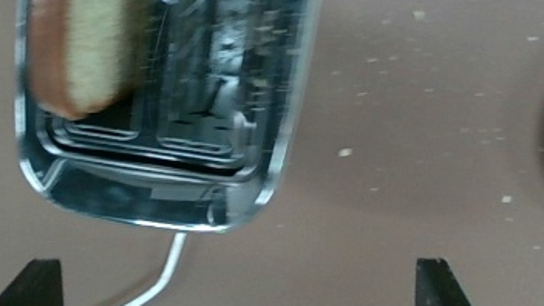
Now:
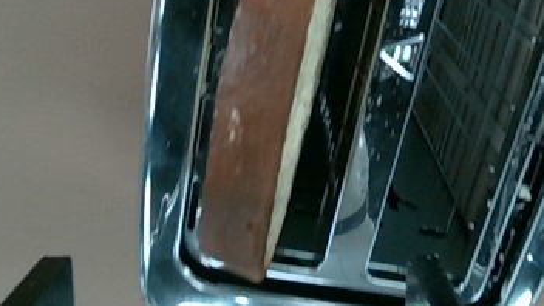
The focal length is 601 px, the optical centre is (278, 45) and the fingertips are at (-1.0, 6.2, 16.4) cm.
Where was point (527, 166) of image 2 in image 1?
[247, 63]
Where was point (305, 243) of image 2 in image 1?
[123, 125]
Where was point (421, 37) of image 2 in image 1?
out of view
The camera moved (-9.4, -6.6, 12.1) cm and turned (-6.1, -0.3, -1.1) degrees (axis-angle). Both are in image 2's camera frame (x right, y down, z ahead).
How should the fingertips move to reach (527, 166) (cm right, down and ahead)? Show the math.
In image 1: (247, 63)
Lens distortion: small
With the camera's turn undone = (247, 63) rotated by (6.1, 0.3, 1.1) degrees = (250, -2)
Shift in x = 250 − 527 = -277 px
Pixels from centre = 250 − 278 = -28 px
Depth = (focal length × move right − pixels from centre × move ahead) / shift = (601 × (-9.4) − (-28) × 12.1) / (-277) = (-5649.4 − (-338.8)) / (-277) = -5310.6 / (-277) = 19.2 cm
Right of the camera = (x − centre x) × depth / focal length = (527 − 278) × 19.2 / 601 = 8.0 cm
Down from the camera = (y − centre y) × depth / focal length = (166 − 45) × 19.2 / 601 = 3.9 cm
From the fingertips = (right, down, depth) − fingertips = (8.0, 3.9, 19.2) − (-1.0, 6.2, 16.4) = (9.0, -2.3, 2.8) cm
Between the fingers? no
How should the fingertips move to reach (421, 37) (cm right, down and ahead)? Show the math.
In image 1: out of view, so can't triangulate
Depth by eye ≈ 18.4 cm
Right of the camera = (x − centre x) × depth / focal length = (421 − 278) × 18.4 / 601 = 4.4 cm
Down from the camera = (y − centre y) × depth / focal length = (37 − 45) × 18.4 / 601 = -0.2 cm
From the fingertips = (right, down, depth) − fingertips = (4.4, -0.2, 18.4) − (-1.0, 6.2, 16.4) = (5.4, -6.4, 2.0) cm
Between the fingers? no
